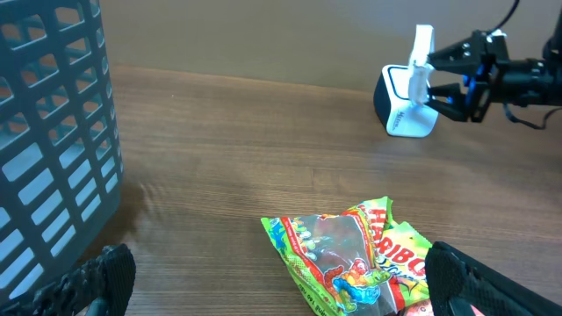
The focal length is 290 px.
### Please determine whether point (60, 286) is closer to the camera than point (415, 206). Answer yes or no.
yes

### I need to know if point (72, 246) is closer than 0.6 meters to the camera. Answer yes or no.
yes

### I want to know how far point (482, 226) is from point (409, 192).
0.097 meters

